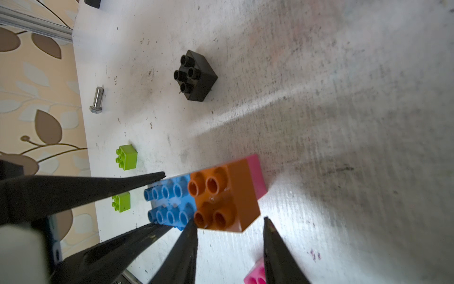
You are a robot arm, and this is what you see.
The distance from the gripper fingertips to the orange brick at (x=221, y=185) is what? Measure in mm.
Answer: 27
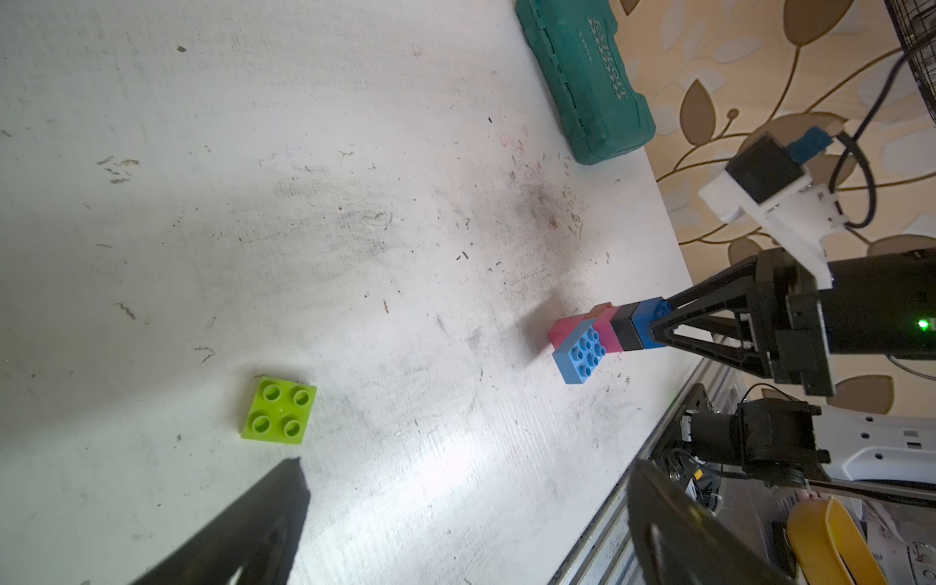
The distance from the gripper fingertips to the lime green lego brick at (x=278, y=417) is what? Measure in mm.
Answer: 143
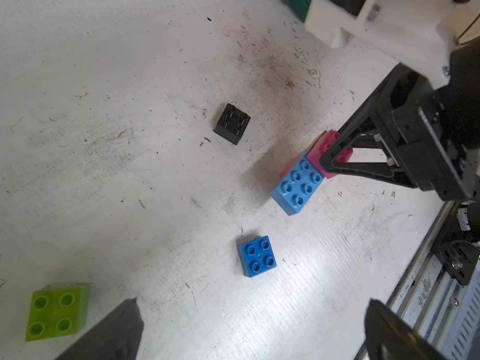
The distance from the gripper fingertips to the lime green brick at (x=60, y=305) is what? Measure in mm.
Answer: 167
